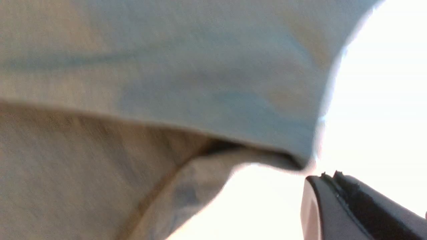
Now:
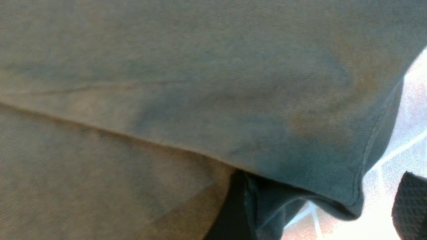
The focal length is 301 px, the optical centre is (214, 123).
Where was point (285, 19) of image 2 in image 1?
[214, 27]
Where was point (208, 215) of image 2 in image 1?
[169, 179]
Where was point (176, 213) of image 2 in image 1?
[144, 178]
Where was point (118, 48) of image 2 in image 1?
[88, 60]
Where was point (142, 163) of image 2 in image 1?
[114, 144]
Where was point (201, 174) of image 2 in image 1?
[160, 149]
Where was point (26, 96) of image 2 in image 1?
[24, 101]
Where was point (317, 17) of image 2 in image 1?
[239, 24]
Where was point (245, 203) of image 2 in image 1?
on the gripper
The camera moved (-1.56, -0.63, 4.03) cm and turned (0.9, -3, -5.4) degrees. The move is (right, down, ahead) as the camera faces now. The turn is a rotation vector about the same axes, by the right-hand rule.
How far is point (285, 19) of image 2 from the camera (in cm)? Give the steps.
Match in image 1: (214, 27)
Lens distortion: small
With the camera's turn undone = (214, 27) rotated by (-0.9, 3, 5.4) degrees = (239, 33)
Parallax in x = 239 - 285 = -46 px
Pixels from centre = 239 - 214 = 25 px
Depth = (focal length × move right - pixels from centre × move ahead) / parallax = (301 × (-1.56) - 25 × 4.03) / (-46) = (-469.56 - 100.75) / (-46) = -570.31 / (-46) = 12.4 cm
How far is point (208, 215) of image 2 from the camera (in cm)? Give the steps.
Match in image 1: (169, 179)
Lens distortion: small
With the camera's turn undone = (169, 179) rotated by (-0.9, 3, 5.4) degrees = (180, 180)
Parallax in y = 180 - 215 = -35 px
Pixels from centre = 180 - 123 = 57 px
Depth = (focal length × move down - pixels from centre × move ahead) / parallax = (301 × (-0.63) - 57 × 4.03) / (-35) = (-189.63 - 229.71) / (-35) = -419.34 / (-35) = 12.0 cm
